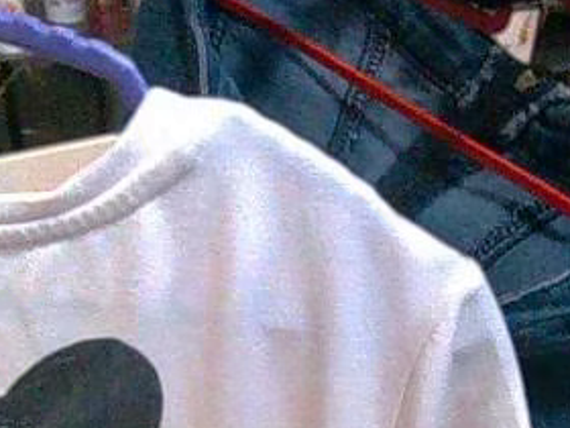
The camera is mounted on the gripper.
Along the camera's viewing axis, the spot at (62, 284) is 264 mm out.
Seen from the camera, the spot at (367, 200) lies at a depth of 238 mm.
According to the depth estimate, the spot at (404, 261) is 242 mm from the camera.
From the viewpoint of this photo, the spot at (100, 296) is 265 mm away.
